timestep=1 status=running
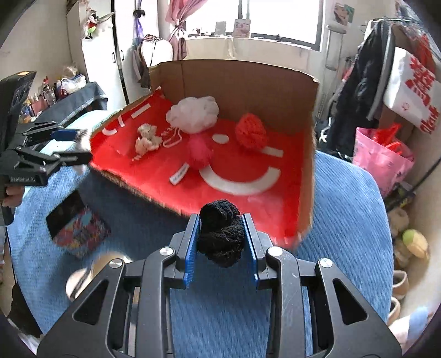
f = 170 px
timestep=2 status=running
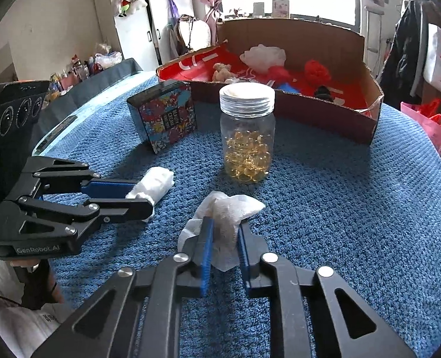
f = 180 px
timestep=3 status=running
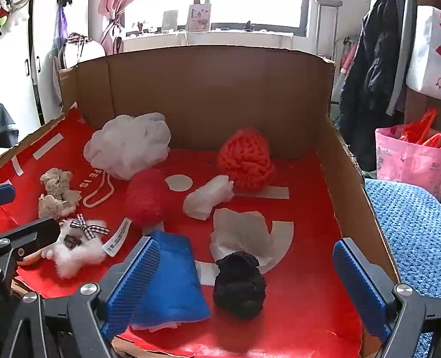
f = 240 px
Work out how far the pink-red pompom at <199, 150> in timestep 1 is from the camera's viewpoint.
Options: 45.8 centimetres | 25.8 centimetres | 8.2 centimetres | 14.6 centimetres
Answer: 25.8 centimetres
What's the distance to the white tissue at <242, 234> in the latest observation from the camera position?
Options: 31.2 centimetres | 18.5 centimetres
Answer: 18.5 centimetres
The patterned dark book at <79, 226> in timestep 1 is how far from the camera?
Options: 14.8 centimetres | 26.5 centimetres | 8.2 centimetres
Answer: 14.8 centimetres
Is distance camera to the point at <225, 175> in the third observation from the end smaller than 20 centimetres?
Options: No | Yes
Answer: No
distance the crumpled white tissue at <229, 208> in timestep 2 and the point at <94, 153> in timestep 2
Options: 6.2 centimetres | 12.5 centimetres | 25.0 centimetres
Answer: 25.0 centimetres
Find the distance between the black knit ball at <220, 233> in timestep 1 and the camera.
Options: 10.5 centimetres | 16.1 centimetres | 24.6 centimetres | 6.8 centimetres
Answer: 10.5 centimetres
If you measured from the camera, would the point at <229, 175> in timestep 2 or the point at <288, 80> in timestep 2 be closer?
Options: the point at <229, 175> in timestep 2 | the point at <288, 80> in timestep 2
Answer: the point at <229, 175> in timestep 2
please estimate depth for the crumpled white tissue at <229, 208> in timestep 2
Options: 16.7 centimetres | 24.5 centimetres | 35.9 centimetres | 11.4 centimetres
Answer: 11.4 centimetres
